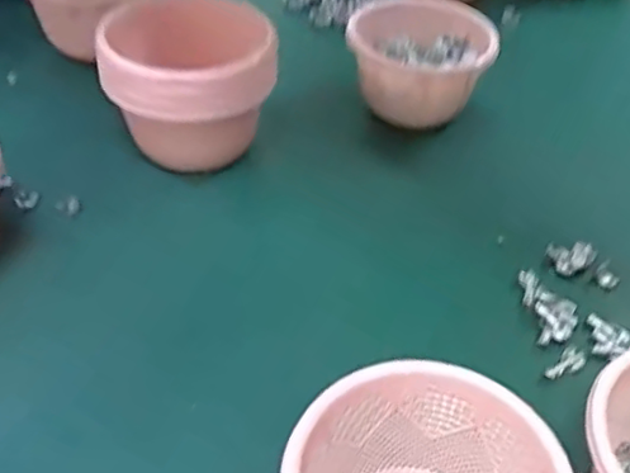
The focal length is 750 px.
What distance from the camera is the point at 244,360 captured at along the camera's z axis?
536 mm

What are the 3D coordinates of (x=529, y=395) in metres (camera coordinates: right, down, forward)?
(0.154, 0.114, 0.532)

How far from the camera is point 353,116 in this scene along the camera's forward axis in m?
0.788

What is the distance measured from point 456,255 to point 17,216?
37.1 cm

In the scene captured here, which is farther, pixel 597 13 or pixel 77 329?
pixel 597 13

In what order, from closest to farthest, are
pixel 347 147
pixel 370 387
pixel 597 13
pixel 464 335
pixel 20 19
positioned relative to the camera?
pixel 370 387 < pixel 464 335 < pixel 347 147 < pixel 20 19 < pixel 597 13

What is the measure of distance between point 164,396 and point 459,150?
0.388 meters

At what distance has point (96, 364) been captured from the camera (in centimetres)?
52.0

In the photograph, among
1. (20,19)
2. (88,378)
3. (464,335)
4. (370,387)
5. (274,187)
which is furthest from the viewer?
(20,19)

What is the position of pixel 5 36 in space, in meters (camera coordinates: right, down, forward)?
(-0.336, -0.219, 0.836)

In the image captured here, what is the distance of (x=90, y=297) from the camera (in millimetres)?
556

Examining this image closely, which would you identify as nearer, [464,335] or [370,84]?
[464,335]

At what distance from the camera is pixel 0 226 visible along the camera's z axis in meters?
0.624

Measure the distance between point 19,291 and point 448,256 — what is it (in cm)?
33.6

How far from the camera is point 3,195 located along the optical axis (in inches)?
25.93

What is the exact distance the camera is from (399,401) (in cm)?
44.9

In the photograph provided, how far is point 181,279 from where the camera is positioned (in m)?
0.573

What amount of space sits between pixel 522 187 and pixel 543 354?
208 mm

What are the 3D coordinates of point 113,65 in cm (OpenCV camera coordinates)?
(-16.7, -14.3, 63.3)

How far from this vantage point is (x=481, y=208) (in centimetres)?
67.8

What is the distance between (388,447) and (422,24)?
455 millimetres

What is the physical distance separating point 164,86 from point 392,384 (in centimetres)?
33.1

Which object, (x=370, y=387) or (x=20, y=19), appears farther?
(x=20, y=19)
